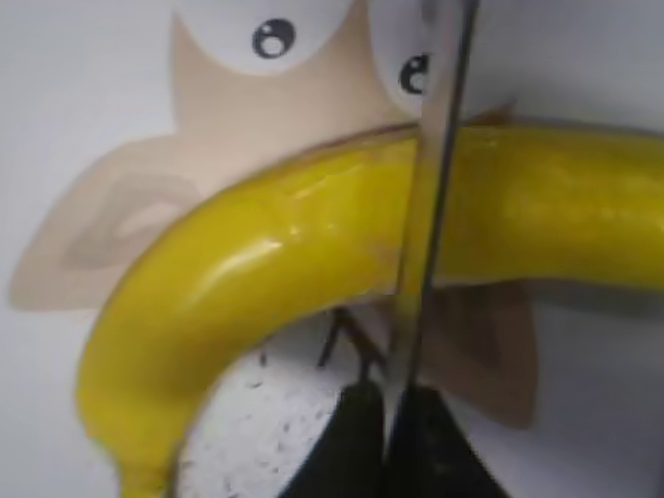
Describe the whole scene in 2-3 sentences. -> A curved yellow banana lies across a white surface with a tan cartoon character printed on it, its big eyes visible near the top. A thin, shiny strip that looks like a blade runs down in front of the banana, with a blurry dark shape at the bottom. There are small dark specks on the white surface below the curve.
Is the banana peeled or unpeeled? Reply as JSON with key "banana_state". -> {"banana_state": "unpeeled"}
What depth does the camera see the spot at (271, 240) at? Measure in inches. Use a full sentence. -> From the lens, the spot at (271, 240) is about 6.4 inches away.
Depth of the banana @ (271, 249) from the viewer? Measure in inches. Tell me briefly. -> Measured from the camera, the banana @ (271, 249) is 6.4 inches away.
Camera-to-spot at (586, 175) range? Measure in inches. Use a full sentence. -> From the lens, the spot at (586, 175) is about 6.3 inches away.
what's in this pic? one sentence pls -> A close-up of a yellow banana lying on a white surface printed with a cartoon face, with a blurry metallic blade-like strip crossing in front of it.
